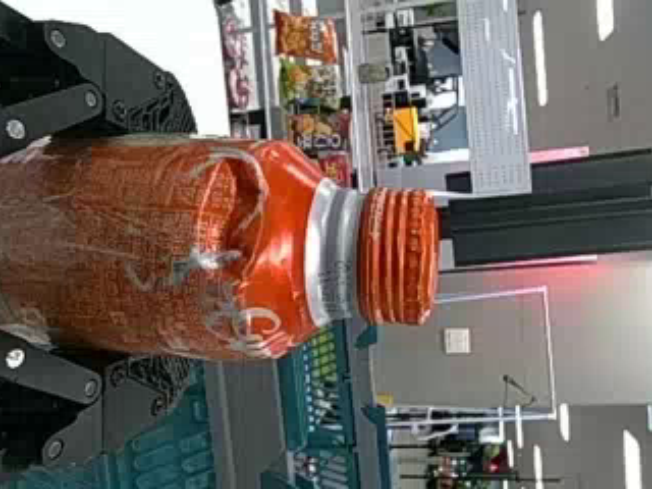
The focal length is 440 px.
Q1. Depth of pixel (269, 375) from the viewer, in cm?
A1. Roughly 26.9 cm.

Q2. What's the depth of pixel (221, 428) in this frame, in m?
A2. Roughly 0.271 m.

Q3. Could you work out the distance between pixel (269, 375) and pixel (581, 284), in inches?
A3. Roughly 86.8 in.

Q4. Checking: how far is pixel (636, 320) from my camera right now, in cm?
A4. Roughly 199.4 cm.

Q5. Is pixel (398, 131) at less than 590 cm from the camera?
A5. No.

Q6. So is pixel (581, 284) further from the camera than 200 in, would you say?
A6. No.

